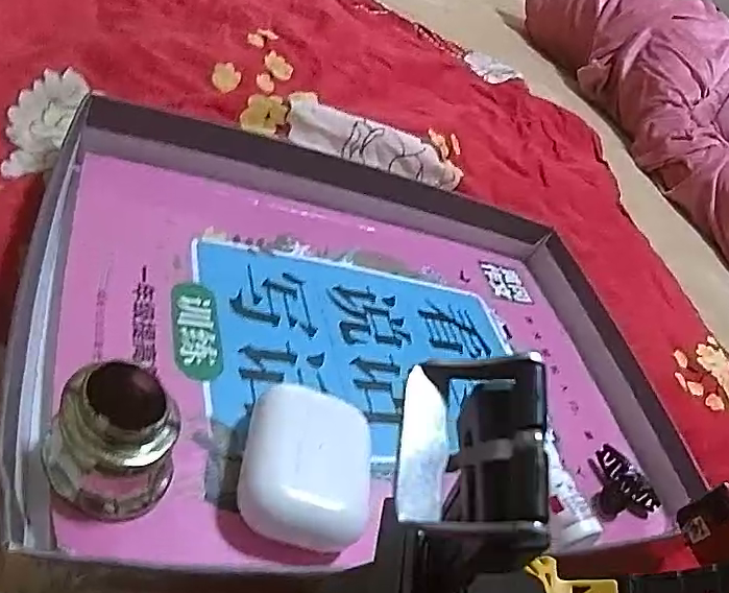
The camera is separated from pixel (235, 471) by 211 mm.
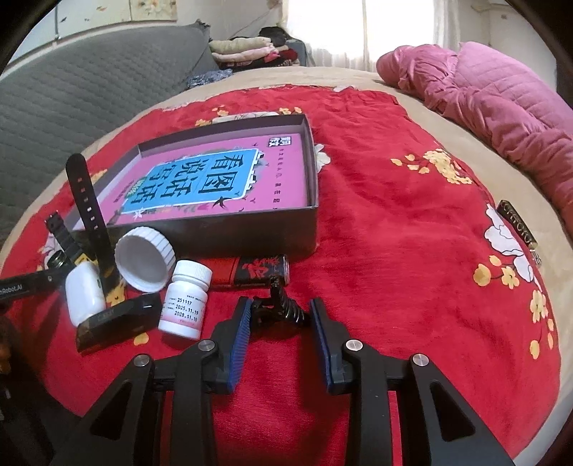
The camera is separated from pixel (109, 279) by 153 mm.
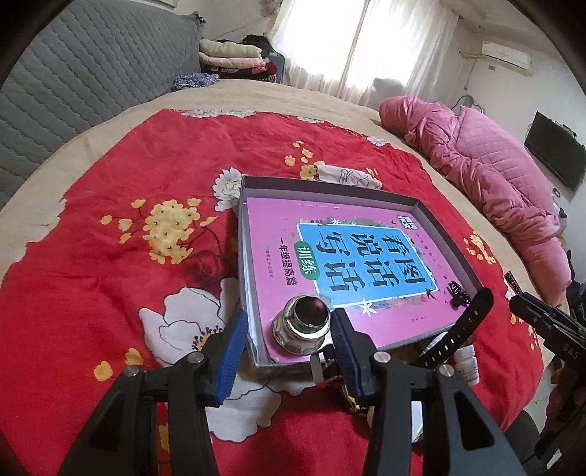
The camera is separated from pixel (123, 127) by 400 mm.
